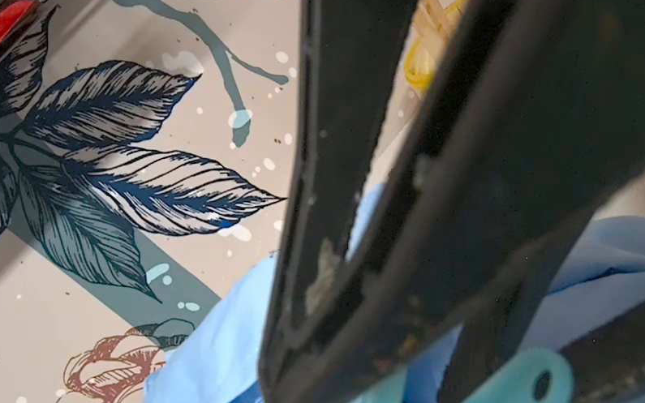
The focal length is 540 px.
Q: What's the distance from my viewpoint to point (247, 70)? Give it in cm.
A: 68.4cm
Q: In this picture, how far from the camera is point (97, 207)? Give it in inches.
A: 24.4in
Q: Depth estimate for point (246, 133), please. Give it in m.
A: 0.685m
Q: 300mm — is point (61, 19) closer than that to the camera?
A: No
